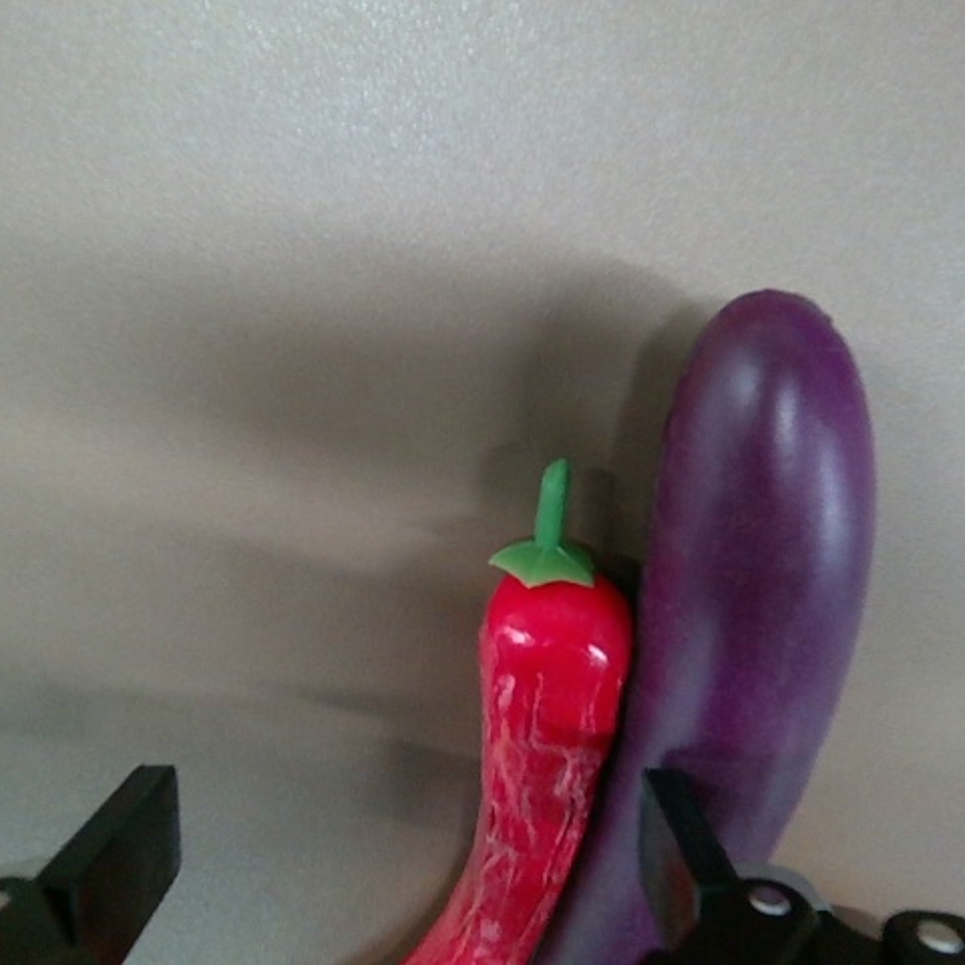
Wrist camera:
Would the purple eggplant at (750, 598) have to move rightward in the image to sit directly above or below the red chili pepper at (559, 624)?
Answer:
no
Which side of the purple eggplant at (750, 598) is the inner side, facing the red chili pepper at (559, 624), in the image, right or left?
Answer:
left
